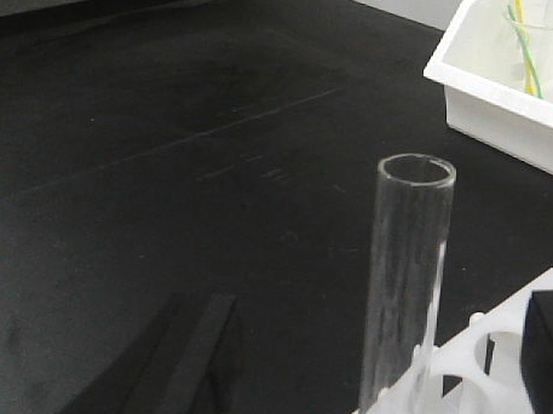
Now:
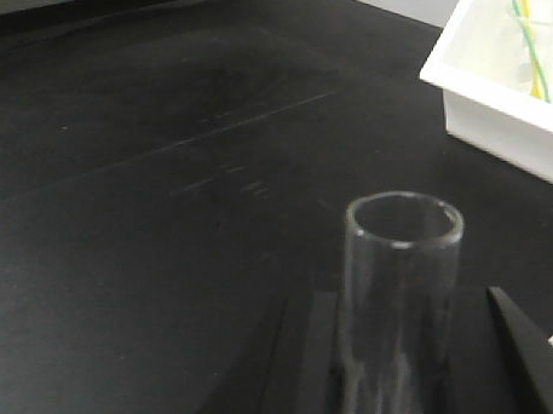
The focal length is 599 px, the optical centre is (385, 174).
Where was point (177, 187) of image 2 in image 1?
[202, 173]
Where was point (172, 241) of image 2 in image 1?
[203, 221]
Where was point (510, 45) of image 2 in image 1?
[506, 46]
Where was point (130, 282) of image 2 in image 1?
[169, 256]
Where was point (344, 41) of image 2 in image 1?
[347, 41]
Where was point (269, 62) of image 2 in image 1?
[277, 60]
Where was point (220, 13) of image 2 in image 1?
[227, 13]
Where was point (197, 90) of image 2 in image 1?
[212, 85]
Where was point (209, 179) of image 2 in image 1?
[231, 167]
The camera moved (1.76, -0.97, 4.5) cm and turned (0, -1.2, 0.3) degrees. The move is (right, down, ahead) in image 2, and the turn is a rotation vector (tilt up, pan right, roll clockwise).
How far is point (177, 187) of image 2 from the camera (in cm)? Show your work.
Same point in image 1: (202, 173)
Lens distortion: small
Without the rotation = (202, 173) rotated by (0, 1.2, -0.3) degrees = (216, 174)
Parallax in x = 216 - 177 = 39 px
Pixels from centre = 216 - 385 = -169 px
Depth = (focal length × move right - pixels from centre × move ahead) / parallax = (599 × 1.76 - (-169) × 4.5) / 39 = (1054.24 - (-760.5)) / 39 = 1814.74 / 39 = 46.5 cm
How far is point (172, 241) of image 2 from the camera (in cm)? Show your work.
Same point in image 1: (203, 221)
Lens distortion: small
Without the rotation = (203, 221) rotated by (0, 1.2, -0.3) degrees = (217, 222)
Parallax in x = 217 - 172 = 45 px
Pixels from centre = 217 - 385 = -168 px
Depth = (focal length × move right - pixels from centre × move ahead) / parallax = (599 × 1.76 - (-168) × 4.5) / 45 = (1054.24 - (-756)) / 45 = 1810.24 / 45 = 40.2 cm
